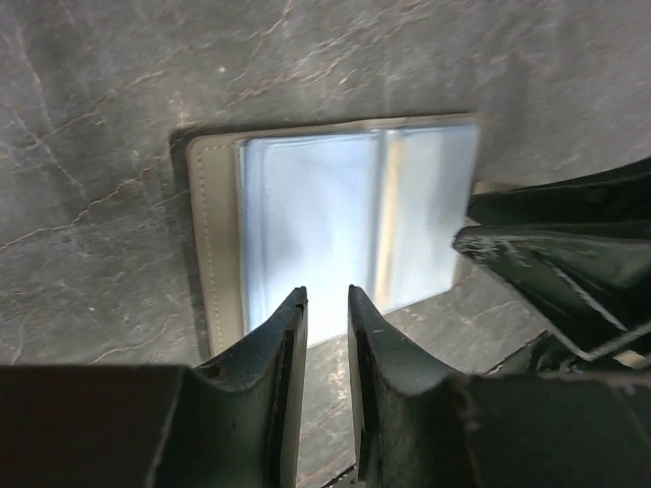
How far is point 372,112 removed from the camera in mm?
174

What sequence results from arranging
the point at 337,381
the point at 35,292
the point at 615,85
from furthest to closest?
the point at 615,85
the point at 337,381
the point at 35,292

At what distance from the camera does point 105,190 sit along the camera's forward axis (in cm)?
12.4

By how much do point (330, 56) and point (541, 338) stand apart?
0.362m

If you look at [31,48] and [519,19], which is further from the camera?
[519,19]

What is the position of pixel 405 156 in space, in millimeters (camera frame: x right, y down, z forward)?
(34, -41, 182)

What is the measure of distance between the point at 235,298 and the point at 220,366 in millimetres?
91

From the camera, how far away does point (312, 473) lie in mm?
249

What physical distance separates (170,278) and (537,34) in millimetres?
231

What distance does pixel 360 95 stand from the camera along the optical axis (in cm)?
16.7

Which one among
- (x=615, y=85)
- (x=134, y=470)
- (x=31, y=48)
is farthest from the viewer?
(x=615, y=85)

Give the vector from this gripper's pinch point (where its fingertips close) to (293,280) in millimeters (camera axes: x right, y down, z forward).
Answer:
(-14, -5, 21)

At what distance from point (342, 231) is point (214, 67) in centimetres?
8.1

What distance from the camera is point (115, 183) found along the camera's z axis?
125 millimetres

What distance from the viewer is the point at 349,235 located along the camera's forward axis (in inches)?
7.01

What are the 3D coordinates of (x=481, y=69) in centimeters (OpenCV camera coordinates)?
(7.8, -9.1, 20.5)

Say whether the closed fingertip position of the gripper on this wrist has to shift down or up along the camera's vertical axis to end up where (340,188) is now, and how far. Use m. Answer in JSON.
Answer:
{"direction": "up", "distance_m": 0.043}

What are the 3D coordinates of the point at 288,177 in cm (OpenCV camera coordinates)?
(-1.6, -2.6, 15.2)

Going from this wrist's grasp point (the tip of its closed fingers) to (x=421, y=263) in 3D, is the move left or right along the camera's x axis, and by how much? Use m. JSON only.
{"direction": "right", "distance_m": 0.051}

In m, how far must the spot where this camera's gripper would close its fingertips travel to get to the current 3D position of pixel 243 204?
0.047

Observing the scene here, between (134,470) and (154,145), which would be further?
(154,145)

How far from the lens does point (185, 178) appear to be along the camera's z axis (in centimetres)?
13.7

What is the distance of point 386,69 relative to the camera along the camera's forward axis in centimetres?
17.0

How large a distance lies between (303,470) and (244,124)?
0.677 feet

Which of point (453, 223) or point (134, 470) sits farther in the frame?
point (453, 223)

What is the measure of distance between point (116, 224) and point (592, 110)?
1.053 ft

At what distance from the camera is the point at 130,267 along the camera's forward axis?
5.42 inches
